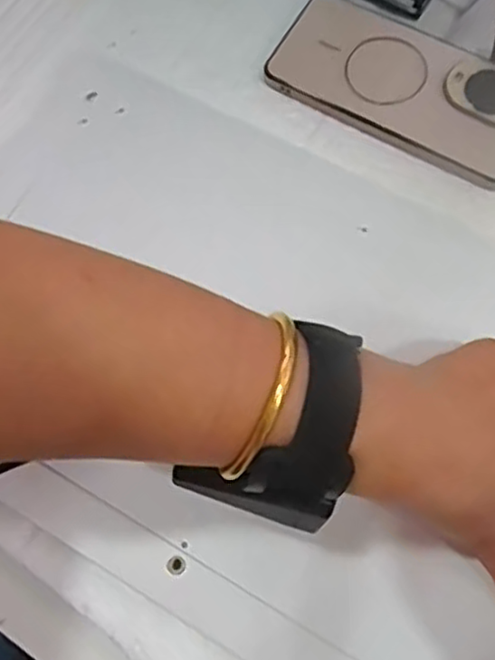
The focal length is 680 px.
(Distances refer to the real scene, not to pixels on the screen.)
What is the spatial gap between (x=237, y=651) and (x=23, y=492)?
0.13m

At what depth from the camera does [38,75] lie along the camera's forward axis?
0.44 m

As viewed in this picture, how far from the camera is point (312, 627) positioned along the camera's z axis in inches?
12.88

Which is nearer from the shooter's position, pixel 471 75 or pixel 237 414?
pixel 237 414

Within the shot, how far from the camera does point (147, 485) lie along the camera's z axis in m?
0.34

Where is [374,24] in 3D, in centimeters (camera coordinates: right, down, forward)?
(8.0, -19.2, 42.1)

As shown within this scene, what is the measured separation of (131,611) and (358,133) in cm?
30.1

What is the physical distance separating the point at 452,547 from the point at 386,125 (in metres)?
0.25

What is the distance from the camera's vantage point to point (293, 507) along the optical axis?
0.29m

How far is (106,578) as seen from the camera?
350 millimetres

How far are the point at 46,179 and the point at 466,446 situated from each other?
27.6 centimetres

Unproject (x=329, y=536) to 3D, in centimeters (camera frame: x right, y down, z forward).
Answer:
(4.0, 9.9, 33.3)

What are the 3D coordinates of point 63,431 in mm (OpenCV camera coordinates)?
(-59, 33, 220)

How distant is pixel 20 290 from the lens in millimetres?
205

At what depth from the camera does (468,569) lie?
332 mm

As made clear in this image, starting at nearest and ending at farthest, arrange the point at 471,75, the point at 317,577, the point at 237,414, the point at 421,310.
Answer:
the point at 237,414
the point at 317,577
the point at 421,310
the point at 471,75

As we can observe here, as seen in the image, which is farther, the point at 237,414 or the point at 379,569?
the point at 379,569

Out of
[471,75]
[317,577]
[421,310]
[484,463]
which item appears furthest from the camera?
[471,75]

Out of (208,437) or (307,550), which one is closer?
(208,437)

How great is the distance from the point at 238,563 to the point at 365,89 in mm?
287

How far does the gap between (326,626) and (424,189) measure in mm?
245

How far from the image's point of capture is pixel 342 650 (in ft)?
1.07

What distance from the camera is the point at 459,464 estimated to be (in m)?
0.26
